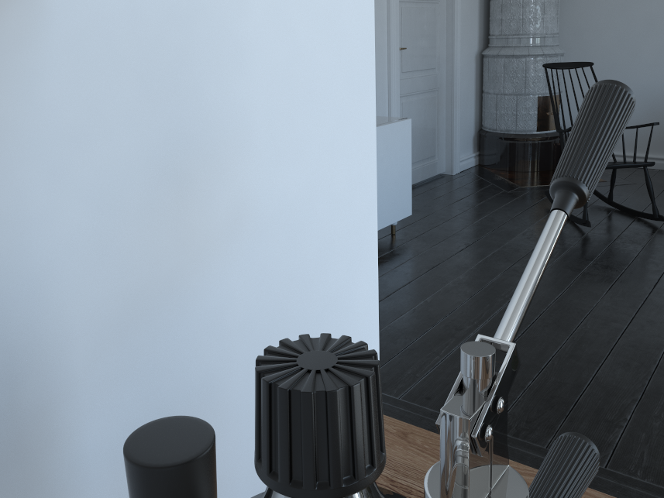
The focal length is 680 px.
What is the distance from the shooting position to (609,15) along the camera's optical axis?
5809mm

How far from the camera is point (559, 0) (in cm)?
575

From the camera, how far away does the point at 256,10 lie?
497mm

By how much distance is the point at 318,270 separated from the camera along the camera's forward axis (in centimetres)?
62

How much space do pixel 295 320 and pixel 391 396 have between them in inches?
77.4

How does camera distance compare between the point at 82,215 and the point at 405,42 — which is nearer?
the point at 82,215

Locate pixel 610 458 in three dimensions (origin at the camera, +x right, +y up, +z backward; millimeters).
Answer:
(833, -621, -2131)

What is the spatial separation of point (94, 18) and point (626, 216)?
469cm

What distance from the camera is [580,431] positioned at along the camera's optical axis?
226 cm

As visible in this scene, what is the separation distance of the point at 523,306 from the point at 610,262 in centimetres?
375

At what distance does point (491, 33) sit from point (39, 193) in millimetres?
6072

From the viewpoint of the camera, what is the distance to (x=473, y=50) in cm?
597

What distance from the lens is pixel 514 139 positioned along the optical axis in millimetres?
5925

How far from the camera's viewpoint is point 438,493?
0.28 meters

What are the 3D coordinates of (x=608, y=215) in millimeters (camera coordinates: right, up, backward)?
(1862, 226, -4606)

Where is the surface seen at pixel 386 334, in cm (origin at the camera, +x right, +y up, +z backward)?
(23, -36, -297)

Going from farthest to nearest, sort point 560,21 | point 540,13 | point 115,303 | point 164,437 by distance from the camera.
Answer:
point 560,21
point 540,13
point 115,303
point 164,437

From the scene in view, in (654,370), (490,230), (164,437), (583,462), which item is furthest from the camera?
(490,230)

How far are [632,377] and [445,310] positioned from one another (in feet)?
2.85

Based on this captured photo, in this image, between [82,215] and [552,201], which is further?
[552,201]

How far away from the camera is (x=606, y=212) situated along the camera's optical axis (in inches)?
184

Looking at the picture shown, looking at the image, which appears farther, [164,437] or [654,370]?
[654,370]

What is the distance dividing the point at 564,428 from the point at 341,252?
189 cm
